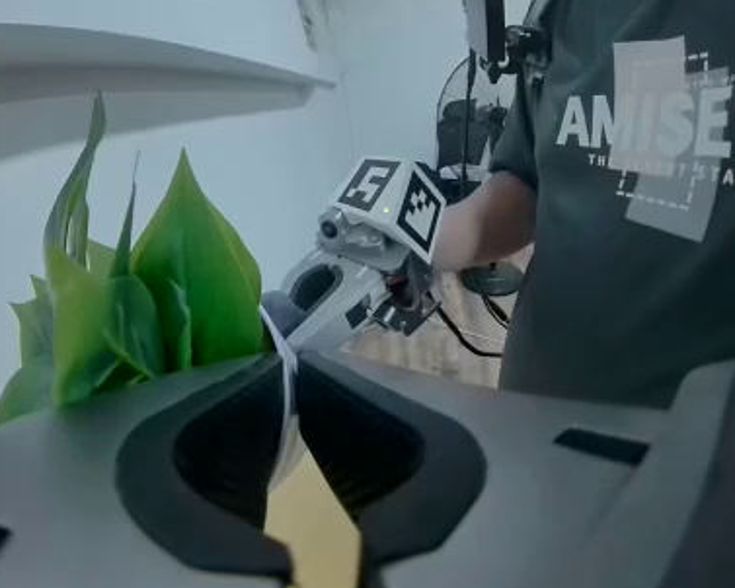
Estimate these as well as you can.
From where the camera stands, is the spot at (x=236, y=94) or the spot at (x=305, y=339) closer? Answer: Should be the spot at (x=305, y=339).
From where the camera stands, is the spot at (x=449, y=133) or the spot at (x=295, y=147) closer? Answer: Should be the spot at (x=295, y=147).
From where the camera stands, is the spot at (x=365, y=407) or the spot at (x=424, y=302) closer? Answer: Should be the spot at (x=365, y=407).
